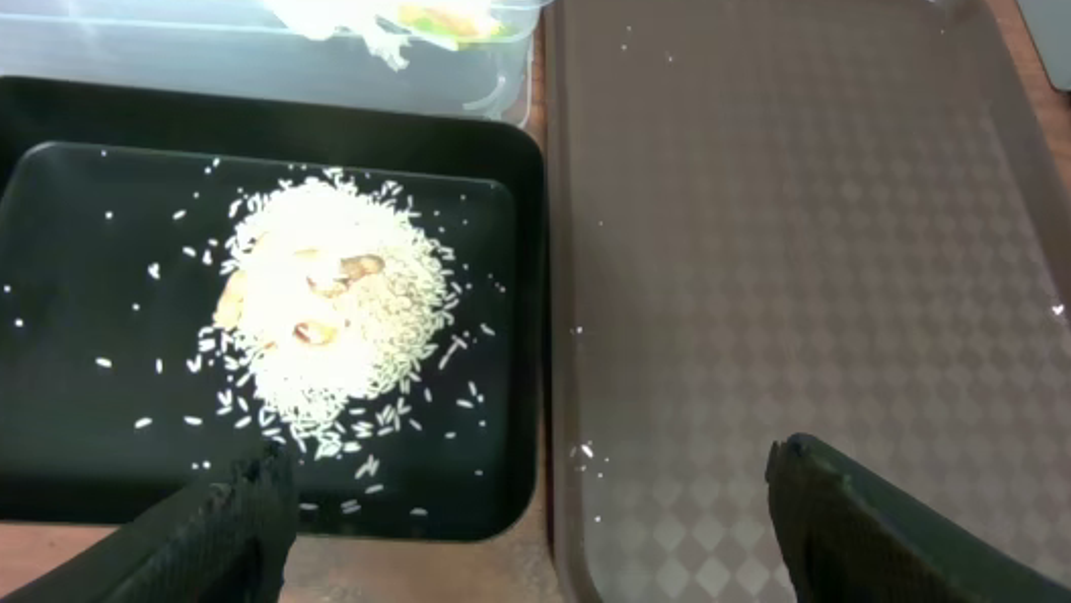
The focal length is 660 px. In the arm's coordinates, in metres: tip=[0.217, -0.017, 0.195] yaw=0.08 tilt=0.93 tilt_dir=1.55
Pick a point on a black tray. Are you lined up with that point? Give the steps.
Black tray: pixel (11, 441)
Going straight down, the gripper lands at: (461, 533)
Error right in the picture: about -0.189 m
Error up in the picture: about 0.032 m
Picture right, in the arm's axes = (cos(yaw), sin(yaw)) = (cos(0.08), sin(0.08)) = (0.997, 0.080)
Picture up, in the arm's axes = (-sin(yaw), cos(yaw)) = (-0.080, 0.997)
Move = error right * picture right + error up * picture up = -0.189 * (0.997, 0.080) + 0.032 * (-0.080, 0.997) = (-0.191, 0.017) m
Target = tip + move = (0.217, -0.017) + (-0.191, 0.017) = (0.026, 0.000) m
Distance to move = sqrt((-0.191)^2 + 0.017^2) = 0.192 m
Lined up (within 0.02 m)? 0.192 >= 0.02, so no
